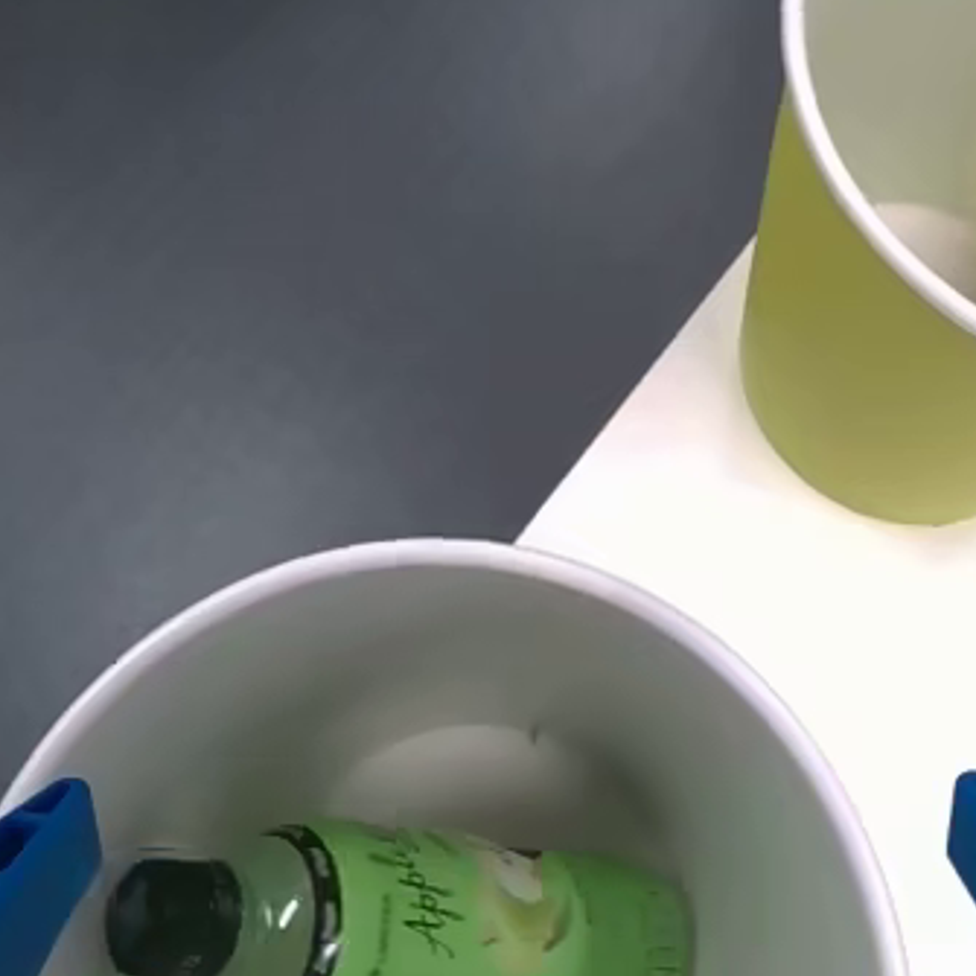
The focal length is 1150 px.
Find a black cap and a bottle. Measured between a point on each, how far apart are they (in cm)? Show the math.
Black cap: pixel (155, 922), depth ≈ 28.5 cm
Bottle: pixel (324, 933), depth ≈ 30.9 cm
Gap in the image plane ≈ 4.0 cm
Depth gap = 30.9 − 28.5 = 2.4 cm
Total distance = √(gap in the image plane² + depth gap²) = √(4.0² + 2.4²) = 4.7 cm
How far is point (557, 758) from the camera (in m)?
0.47
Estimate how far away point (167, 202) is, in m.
1.41
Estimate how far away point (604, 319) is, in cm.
138.0
